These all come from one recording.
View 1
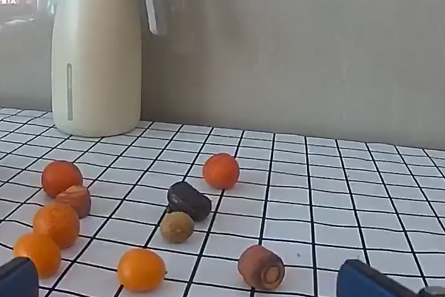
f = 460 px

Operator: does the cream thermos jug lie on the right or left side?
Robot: left
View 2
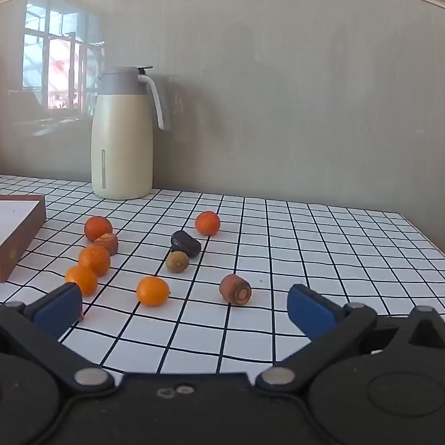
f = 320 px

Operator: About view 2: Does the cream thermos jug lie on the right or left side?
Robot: left
